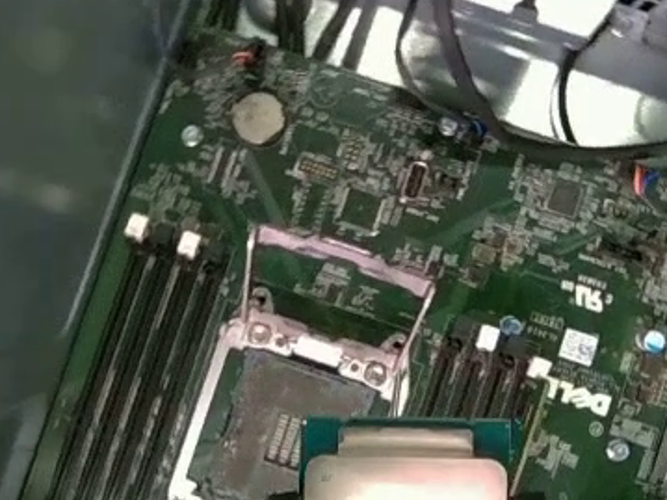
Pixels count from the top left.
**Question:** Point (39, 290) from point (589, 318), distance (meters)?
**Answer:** 0.201

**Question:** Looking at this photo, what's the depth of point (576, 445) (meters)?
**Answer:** 0.281

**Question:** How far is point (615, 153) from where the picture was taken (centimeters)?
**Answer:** 27.5

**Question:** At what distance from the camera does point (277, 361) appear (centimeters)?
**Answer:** 28.4

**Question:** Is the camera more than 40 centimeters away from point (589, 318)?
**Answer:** No

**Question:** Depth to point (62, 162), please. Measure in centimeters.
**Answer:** 23.1

